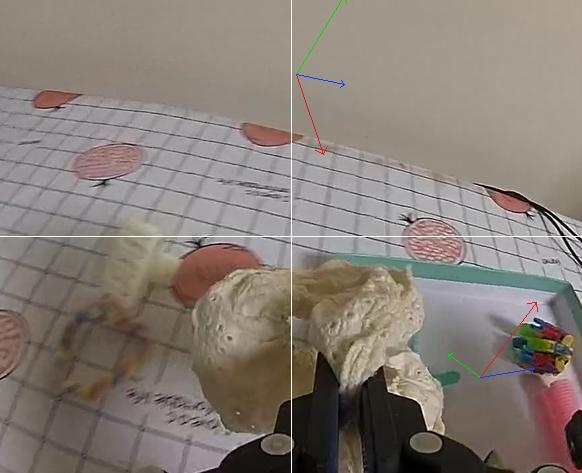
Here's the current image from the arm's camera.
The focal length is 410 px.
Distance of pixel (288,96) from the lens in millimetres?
about 467 millimetres
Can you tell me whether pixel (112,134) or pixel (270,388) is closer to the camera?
pixel (270,388)
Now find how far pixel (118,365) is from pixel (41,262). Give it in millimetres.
about 116 millimetres
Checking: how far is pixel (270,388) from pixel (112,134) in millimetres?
about 378 millimetres
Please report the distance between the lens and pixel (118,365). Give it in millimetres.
about 238 millimetres
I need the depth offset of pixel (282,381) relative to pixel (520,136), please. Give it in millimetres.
about -321 millimetres
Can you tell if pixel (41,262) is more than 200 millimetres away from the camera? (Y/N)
Y
